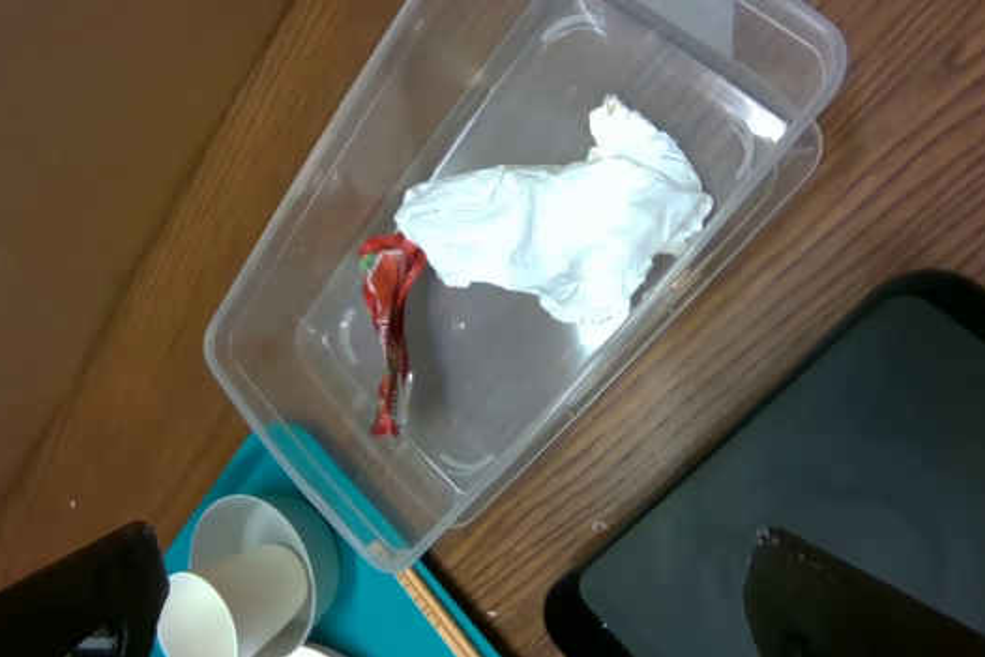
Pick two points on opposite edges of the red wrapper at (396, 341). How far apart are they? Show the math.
Actual size ≈ 12.3 cm
Edges: (390, 235), (402, 422)
Apparent size = √((402 - 390)² + (422 - 235)²) = 187 px
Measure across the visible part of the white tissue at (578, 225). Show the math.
Actual size ≈ 15.8 cm
Edges: (449, 286), (695, 172)
Apparent size = √((695 - 449)² + (286 - 172)²) = 271 px
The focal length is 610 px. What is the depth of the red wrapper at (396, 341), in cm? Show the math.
Distance from the camera = focal length · actual size / apparent size = 610 · 12.3 / 187 = 40.1 cm
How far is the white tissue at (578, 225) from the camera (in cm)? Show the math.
Distance from the camera = focal length · actual size / apparent size = 610 · 15.8 / 271 = 35.6 cm
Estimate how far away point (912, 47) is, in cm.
29.3
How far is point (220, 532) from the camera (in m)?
0.468
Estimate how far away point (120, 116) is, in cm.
43.9
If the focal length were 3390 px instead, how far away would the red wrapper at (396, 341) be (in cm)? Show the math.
Distance from the camera = focal length · actual size / apparent size = 3390 · 12.3 / 187 = 223.0 cm
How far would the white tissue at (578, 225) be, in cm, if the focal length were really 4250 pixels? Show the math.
Distance from the camera = focal length · actual size / apparent size = 4250 · 15.8 / 271 = 247.8 cm
